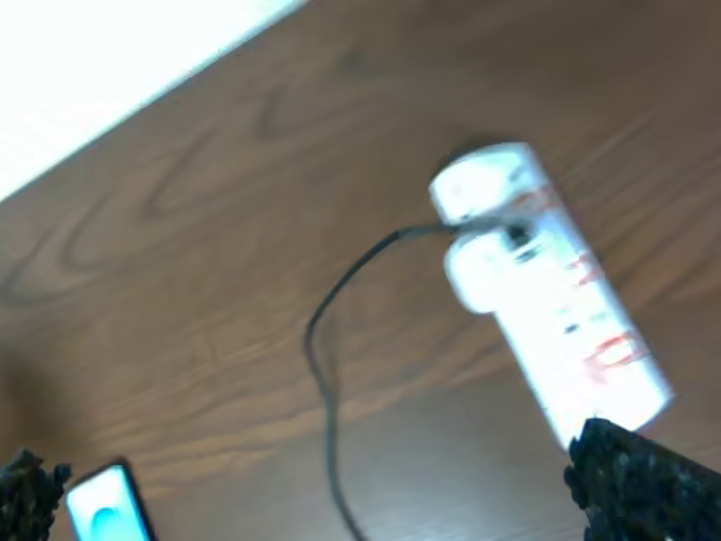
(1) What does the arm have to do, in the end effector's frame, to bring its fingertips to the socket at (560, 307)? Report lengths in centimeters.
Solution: Right by 17.4 cm, down by 8.1 cm, forward by 23.2 cm.
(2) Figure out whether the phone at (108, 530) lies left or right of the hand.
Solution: Left.
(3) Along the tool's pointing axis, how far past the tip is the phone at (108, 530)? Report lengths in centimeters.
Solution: 26.1 cm.
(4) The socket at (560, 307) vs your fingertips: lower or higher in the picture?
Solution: Higher.
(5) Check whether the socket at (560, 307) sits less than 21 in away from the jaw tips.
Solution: Yes.
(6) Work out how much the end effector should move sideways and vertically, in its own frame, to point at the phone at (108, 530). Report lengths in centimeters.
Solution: Left by 16.4 cm, down by 31.9 cm.
